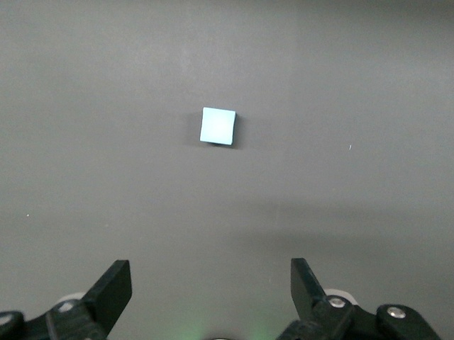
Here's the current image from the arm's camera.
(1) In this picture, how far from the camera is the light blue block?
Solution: 19.8 in
